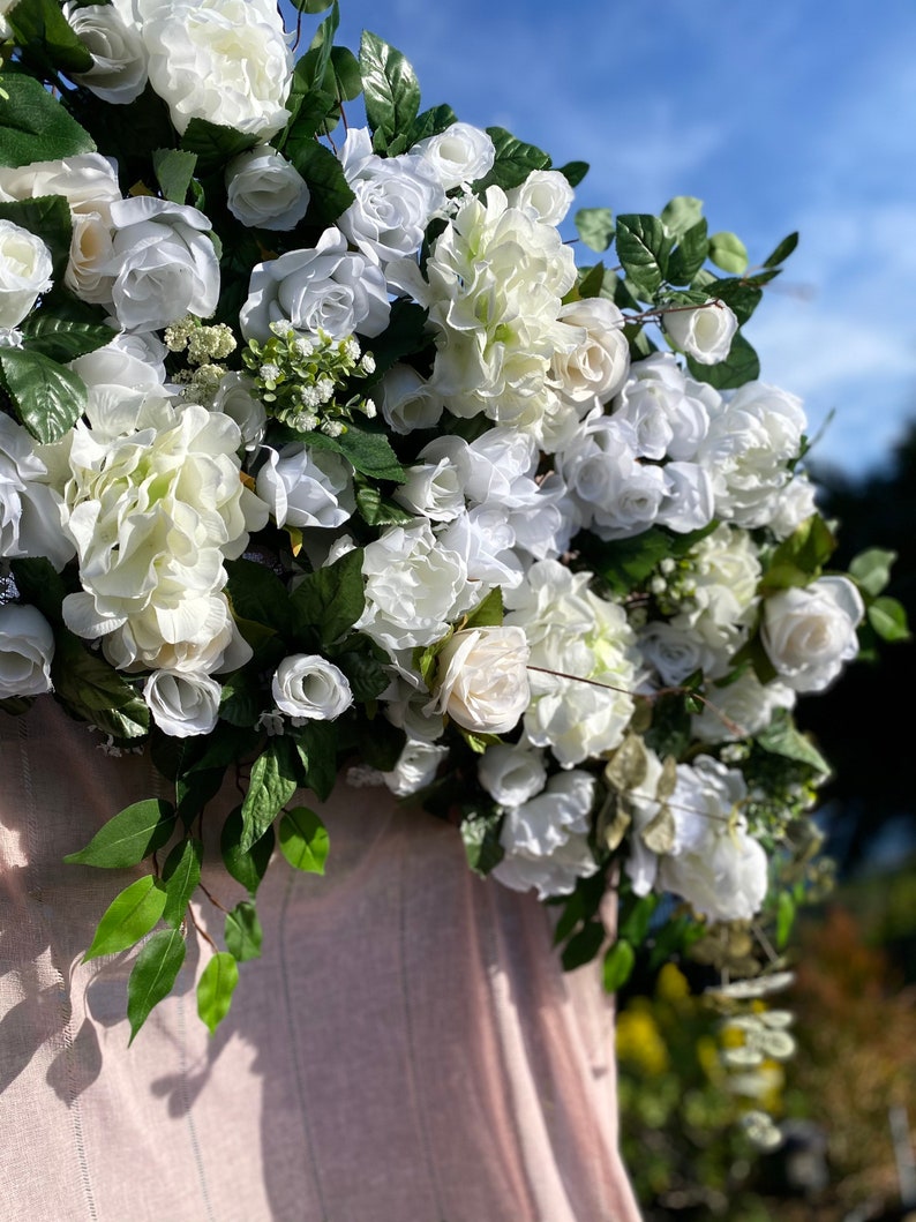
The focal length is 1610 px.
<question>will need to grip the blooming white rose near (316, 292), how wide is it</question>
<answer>2.9 in</answer>
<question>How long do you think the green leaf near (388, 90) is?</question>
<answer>2.4 in</answer>
